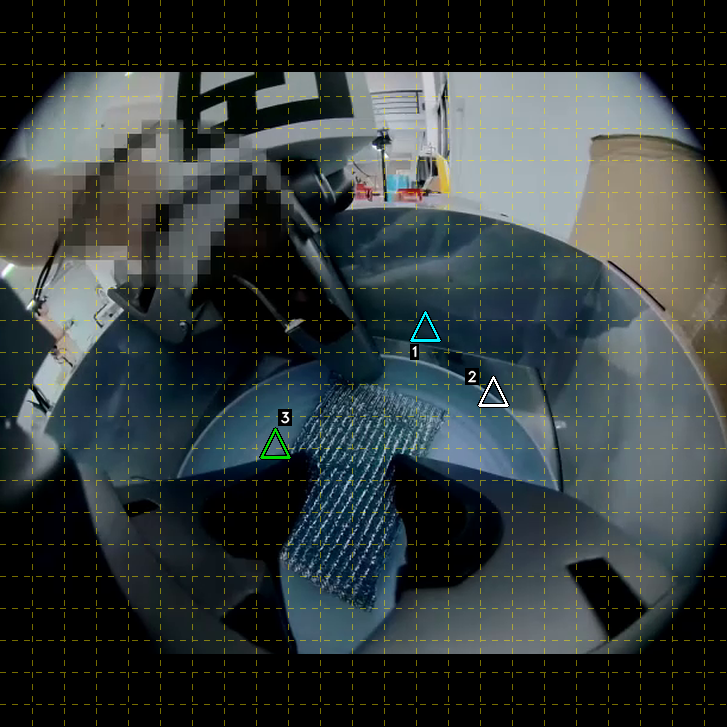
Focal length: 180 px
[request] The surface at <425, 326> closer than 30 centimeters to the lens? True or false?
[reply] true
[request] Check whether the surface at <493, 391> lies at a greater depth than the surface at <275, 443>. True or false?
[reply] true
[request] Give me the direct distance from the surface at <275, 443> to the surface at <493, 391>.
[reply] approximately 20.0 centimeters
